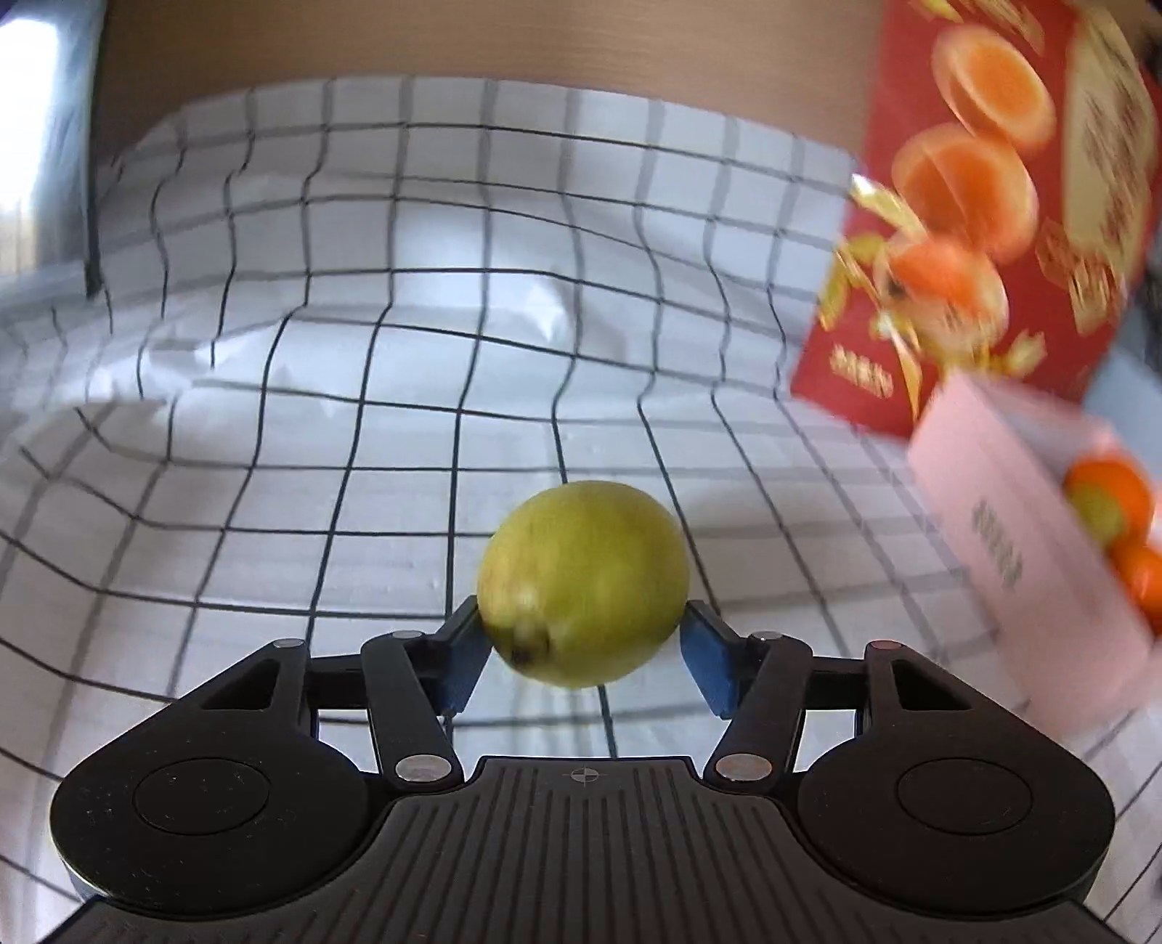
Which side of the orange located at (970, 188), right or left in the camera view, faces away from the yellow fruit located at (582, 578)?
right

In the image, which direction should the yellow fruit located at (582, 578) be nudged to increase its distance from the orange located at (970, 188), right or left?
left

After a vertical flip (top swapped with bottom), which half of the image would the part of the box located at (994, 447) be in, left or right?
right

Is it false that the box located at (994, 447) sits left of the photo's centre?
yes

